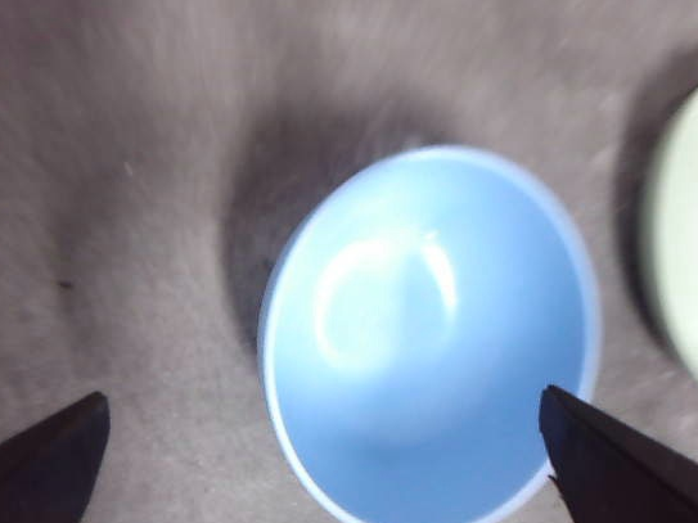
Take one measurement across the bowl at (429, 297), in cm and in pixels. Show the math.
Physical size ≈ 14.1 cm
Edges: (334, 515), (518, 168)
Apparent size = √((518 − 334)² + (515 − 168)²) = 393 px
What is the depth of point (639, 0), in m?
0.314
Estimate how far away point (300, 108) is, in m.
0.240
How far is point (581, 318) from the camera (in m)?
0.237
